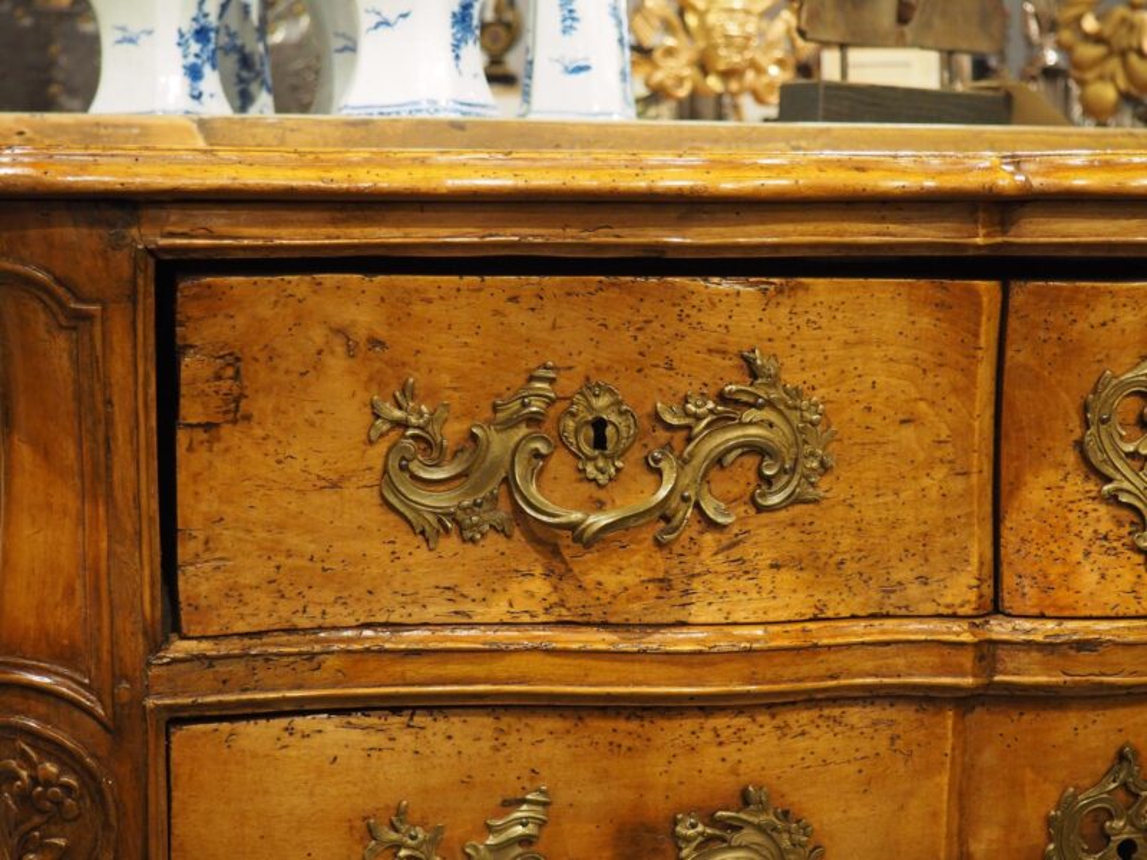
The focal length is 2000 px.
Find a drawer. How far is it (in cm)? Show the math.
Pixel: (638, 356)
Edge pixels: (179, 453), (988, 447)
Apparent span = sqrt((988 - 179)^2 + (453 - 447)^2) = 809 px
Physical span: about 47.0 cm
Depth = focal length * physical span / apparent span = 2000 * 47.0 / 809 = 116.2 cm
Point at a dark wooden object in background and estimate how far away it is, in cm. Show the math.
Pixel: (889, 103)
Edge pixels: (780, 101), (1010, 109)
Apparent span = sqrt((1010 - 780)^2 + (109 - 101)^2) = 230 px
Physical span: about 17.0 cm
Depth = focal length * physical span / apparent span = 2000 * 17.0 / 230 = 147.8 cm
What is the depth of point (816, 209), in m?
1.147
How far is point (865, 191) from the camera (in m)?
1.135
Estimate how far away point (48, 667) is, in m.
1.157
